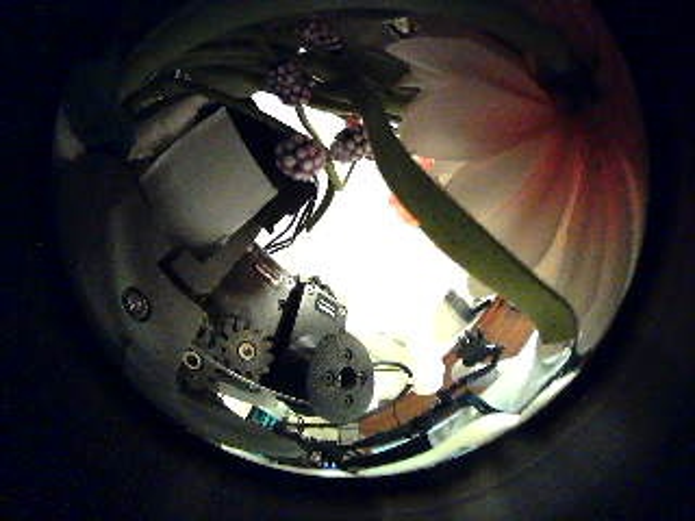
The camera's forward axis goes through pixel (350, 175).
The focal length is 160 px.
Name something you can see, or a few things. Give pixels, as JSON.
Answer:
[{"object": "bouquet", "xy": [502, 153]}]

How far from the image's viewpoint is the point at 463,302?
966 millimetres
